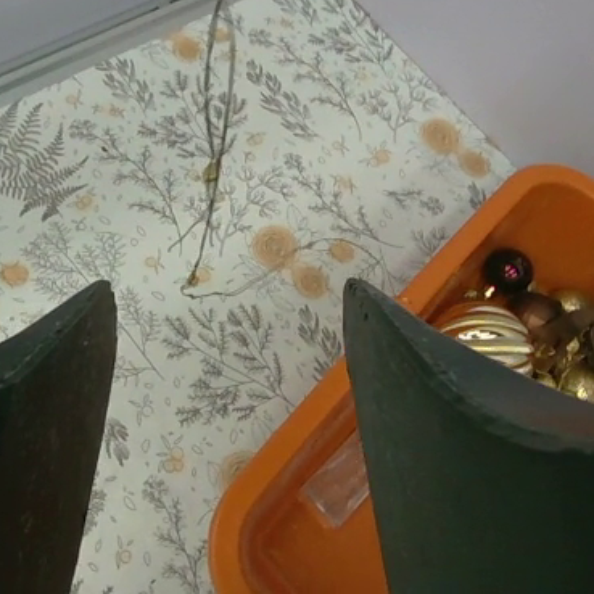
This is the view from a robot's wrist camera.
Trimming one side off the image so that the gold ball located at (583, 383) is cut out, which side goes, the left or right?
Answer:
Right
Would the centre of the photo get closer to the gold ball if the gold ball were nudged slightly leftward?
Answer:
Yes
